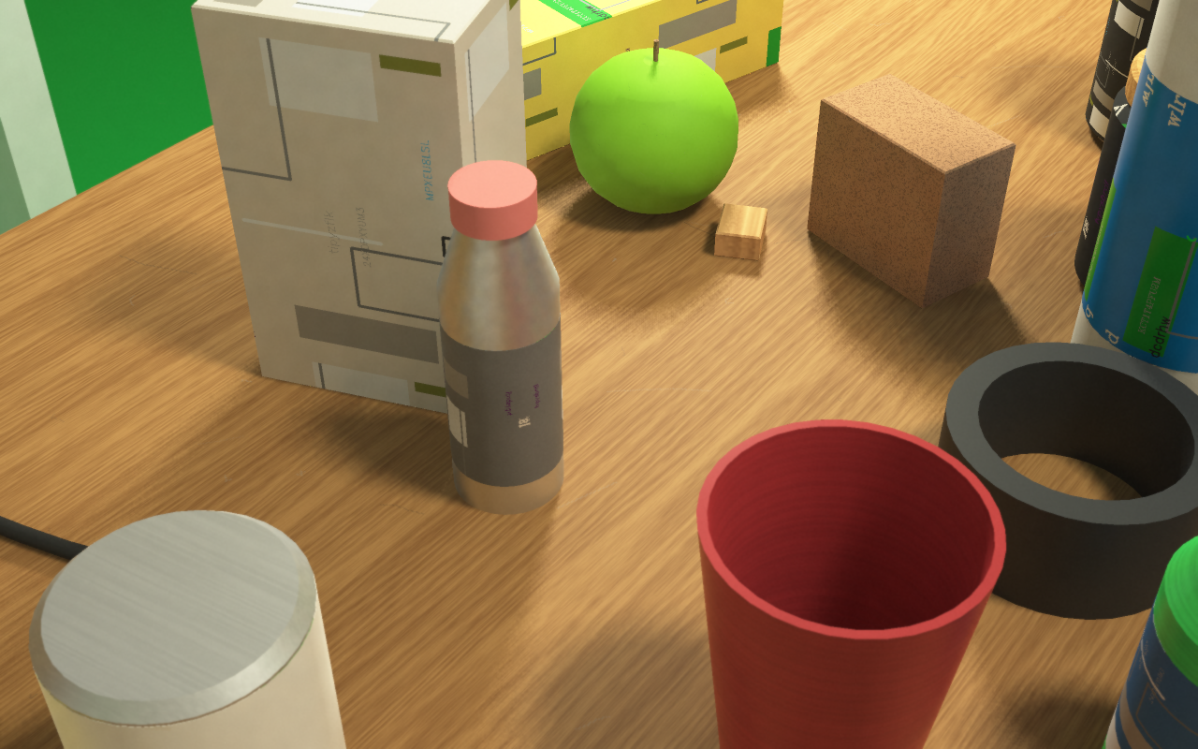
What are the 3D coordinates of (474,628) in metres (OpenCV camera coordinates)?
(-0.044, 0.090, 0.516)

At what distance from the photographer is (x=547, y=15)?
2.445 ft

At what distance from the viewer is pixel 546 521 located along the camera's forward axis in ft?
1.828

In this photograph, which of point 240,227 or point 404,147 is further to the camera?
point 240,227

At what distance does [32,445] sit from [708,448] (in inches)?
10.82

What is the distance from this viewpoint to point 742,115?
79.7 cm

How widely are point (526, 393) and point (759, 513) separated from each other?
0.117 metres

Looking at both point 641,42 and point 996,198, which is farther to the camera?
point 641,42

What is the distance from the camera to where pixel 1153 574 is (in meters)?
0.508

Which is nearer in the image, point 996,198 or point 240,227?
point 240,227

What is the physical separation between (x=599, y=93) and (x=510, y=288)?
21.4 centimetres

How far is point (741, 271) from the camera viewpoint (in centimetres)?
68.3

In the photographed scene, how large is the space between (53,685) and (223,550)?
2.18 inches

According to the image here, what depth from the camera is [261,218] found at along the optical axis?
568 millimetres

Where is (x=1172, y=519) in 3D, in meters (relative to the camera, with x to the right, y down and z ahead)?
(0.194, 0.049, 0.491)

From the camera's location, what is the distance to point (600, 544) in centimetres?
54.8

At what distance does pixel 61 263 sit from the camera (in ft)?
2.263
